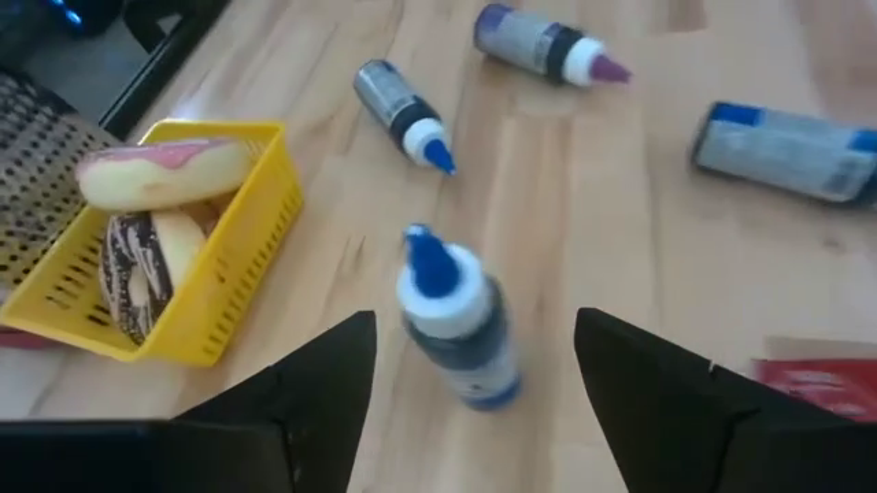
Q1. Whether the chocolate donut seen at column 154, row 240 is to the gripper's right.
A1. Nope.

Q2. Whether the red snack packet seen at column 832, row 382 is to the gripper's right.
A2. Yep.

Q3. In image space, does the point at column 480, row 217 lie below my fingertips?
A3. Nope.

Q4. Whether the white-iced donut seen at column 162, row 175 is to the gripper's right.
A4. Nope.

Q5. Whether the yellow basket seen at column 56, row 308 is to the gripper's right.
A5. Nope.

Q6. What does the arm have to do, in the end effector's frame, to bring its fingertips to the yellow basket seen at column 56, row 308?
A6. 9.3 inches to the left, 2.5 inches down and 5.2 inches forward.

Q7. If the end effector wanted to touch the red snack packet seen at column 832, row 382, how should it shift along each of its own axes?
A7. 5.4 inches to the right, 1.9 inches down and 1.6 inches forward.

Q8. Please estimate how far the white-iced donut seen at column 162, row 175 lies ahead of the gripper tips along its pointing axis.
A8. Roughly 4.6 inches.

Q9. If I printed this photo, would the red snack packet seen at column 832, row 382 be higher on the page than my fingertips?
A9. Nope.

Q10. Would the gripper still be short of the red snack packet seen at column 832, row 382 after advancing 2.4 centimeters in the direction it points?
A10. Yep.

